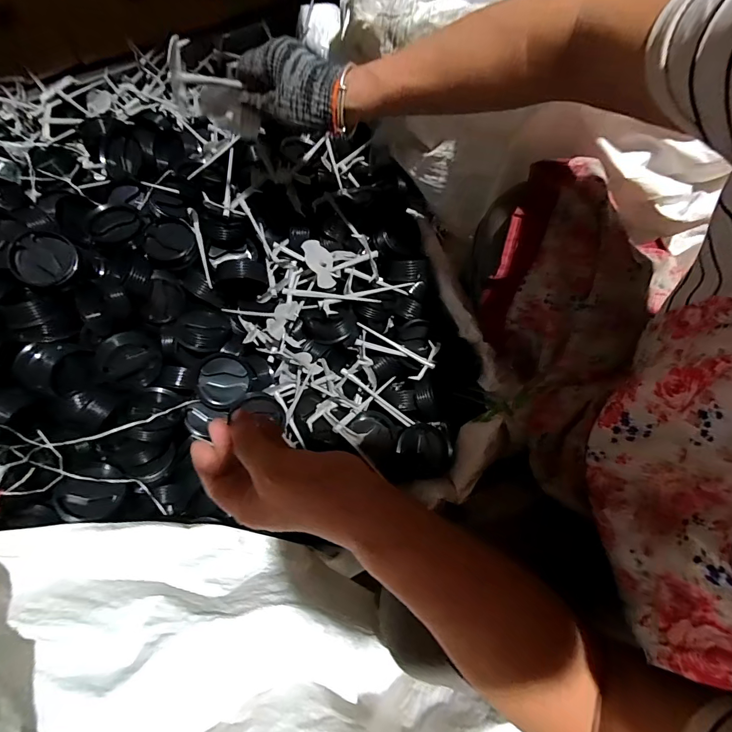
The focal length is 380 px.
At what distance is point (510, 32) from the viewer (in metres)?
0.283

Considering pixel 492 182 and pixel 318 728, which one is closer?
pixel 318 728

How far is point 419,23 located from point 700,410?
16.98 inches

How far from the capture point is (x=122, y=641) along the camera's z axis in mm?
328

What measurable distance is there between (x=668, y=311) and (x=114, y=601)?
0.507 m

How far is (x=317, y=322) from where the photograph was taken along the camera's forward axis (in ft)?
1.728

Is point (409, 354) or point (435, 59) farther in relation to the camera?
point (409, 354)

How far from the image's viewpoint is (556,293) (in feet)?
1.192

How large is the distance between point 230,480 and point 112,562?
208 mm

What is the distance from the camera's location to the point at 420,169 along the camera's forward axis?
512mm

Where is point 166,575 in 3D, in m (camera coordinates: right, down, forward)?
(-0.196, 0.207, 0.387)

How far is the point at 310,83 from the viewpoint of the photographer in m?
0.357

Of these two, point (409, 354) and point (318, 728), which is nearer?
point (318, 728)

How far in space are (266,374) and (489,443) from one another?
309 millimetres

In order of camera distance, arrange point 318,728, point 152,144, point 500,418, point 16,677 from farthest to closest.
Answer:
1. point 152,144
2. point 500,418
3. point 16,677
4. point 318,728

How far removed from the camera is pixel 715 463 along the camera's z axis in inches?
8.38

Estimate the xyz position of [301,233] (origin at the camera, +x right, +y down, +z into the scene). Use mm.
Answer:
(-93, -194, 560)

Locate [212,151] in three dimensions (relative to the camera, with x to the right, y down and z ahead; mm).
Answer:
(-227, -318, 566)

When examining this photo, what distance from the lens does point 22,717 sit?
0.303 metres

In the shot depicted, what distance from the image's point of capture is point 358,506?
249 mm

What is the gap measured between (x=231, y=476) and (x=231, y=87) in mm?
387

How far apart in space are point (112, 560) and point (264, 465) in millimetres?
261

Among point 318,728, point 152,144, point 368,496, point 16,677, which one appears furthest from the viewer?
point 152,144
